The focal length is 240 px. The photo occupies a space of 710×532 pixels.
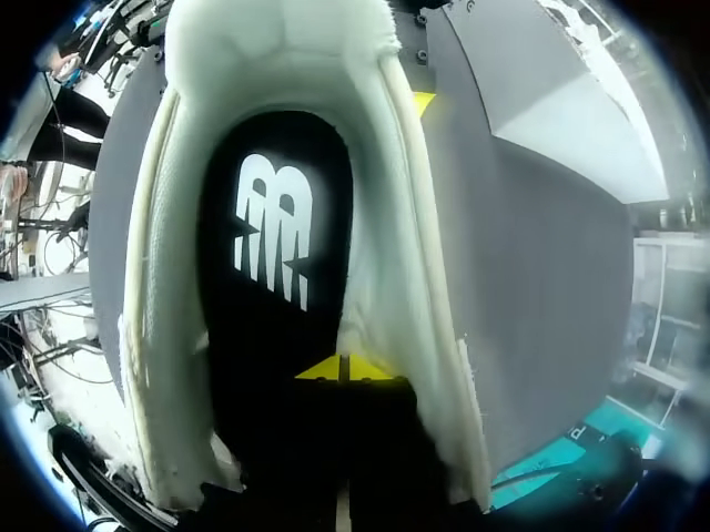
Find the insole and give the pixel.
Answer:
[279,278]

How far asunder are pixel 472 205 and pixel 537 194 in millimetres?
69

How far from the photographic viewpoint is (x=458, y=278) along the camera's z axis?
0.129 metres

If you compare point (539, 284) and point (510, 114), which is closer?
point (510, 114)

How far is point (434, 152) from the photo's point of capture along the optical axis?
0.124m

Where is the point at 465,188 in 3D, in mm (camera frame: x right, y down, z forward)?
(73, -48, 126)

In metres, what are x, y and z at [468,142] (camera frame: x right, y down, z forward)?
(0.080, -0.083, 0.125)

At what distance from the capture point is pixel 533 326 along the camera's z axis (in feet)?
0.441

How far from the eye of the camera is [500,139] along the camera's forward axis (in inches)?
4.91

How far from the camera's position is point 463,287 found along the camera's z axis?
0.426 feet

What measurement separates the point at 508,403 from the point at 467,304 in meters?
0.113

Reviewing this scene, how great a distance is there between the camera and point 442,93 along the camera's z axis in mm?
122

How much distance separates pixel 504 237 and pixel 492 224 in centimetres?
1.3

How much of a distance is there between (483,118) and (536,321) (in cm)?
15.9

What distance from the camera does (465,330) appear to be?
13.2 cm

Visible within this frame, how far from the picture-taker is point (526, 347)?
13.5cm
